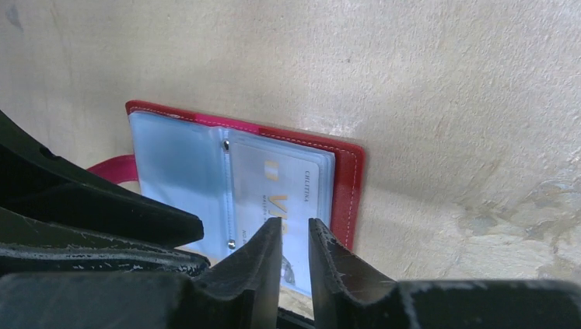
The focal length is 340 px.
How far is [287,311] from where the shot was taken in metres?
0.236

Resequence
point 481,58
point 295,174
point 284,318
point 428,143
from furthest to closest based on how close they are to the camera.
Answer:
1. point 284,318
2. point 295,174
3. point 428,143
4. point 481,58

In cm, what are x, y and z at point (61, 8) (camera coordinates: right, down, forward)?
(-14.9, -10.1, 22.2)

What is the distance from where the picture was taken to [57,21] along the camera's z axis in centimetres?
22.8

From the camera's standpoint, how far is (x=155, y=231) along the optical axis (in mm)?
176

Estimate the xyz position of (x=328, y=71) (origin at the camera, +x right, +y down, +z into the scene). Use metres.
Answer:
(0.018, -0.043, 0.157)

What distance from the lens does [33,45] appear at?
0.250 meters

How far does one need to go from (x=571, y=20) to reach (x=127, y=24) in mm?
214

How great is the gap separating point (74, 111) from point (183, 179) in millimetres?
115

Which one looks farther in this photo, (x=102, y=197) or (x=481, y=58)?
(x=102, y=197)

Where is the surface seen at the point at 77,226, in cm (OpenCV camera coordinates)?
(-10.0, 2.9, 15.9)

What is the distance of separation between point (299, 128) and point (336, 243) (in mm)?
81

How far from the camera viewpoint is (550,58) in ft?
0.386

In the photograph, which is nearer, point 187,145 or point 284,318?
point 187,145

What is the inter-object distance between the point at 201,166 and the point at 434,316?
0.189 meters

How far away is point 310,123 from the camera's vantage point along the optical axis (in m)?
0.171

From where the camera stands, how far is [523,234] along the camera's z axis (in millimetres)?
144

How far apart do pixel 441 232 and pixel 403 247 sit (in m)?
0.022

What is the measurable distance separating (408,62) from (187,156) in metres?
0.136

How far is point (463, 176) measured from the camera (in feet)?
0.480

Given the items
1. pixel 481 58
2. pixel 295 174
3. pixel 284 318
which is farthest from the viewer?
pixel 284 318

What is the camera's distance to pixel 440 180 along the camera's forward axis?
15.2 centimetres

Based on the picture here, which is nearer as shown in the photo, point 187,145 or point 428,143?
point 428,143
